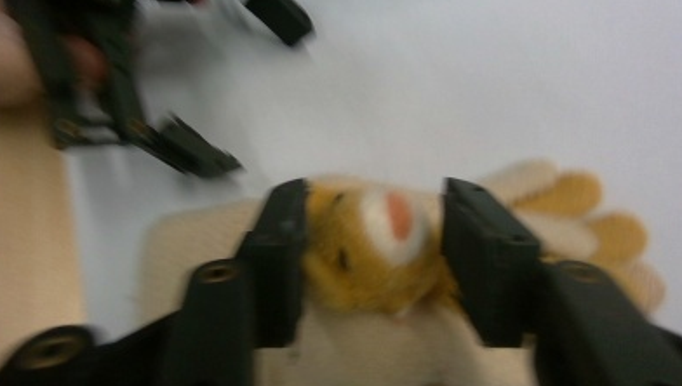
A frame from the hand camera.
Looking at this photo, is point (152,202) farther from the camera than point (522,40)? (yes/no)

No

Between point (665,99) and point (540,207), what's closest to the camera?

Point (540,207)

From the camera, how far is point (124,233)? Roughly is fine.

About 18 centimeters

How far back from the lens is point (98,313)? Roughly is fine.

About 17 centimeters

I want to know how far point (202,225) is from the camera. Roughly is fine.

About 17 centimeters

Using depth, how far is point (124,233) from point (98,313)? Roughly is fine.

About 4 centimeters

